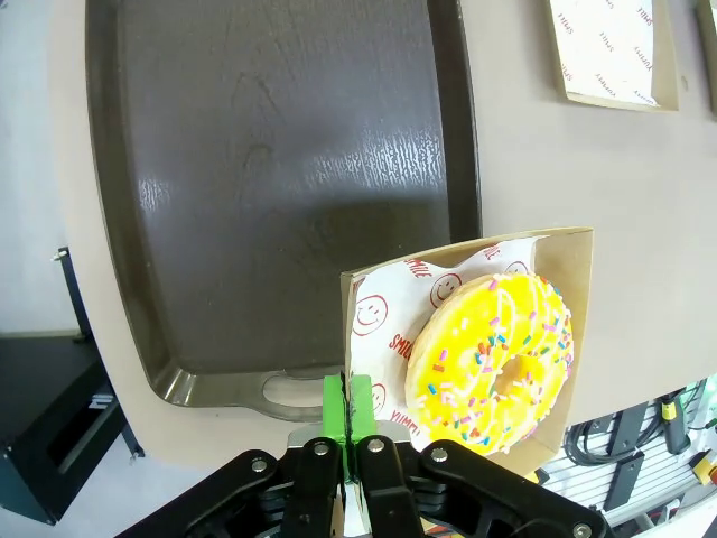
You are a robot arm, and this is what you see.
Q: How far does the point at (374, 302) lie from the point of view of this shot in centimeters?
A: 15.8 centimeters
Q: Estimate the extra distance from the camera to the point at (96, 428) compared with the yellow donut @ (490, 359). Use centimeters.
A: 77.6 centimeters
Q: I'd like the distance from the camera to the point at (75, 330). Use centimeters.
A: 120.6 centimeters
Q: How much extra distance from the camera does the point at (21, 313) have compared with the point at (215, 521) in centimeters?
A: 110.2 centimeters
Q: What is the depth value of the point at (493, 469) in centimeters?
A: 9.2 centimeters
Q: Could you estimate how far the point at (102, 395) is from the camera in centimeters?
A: 107.7 centimeters
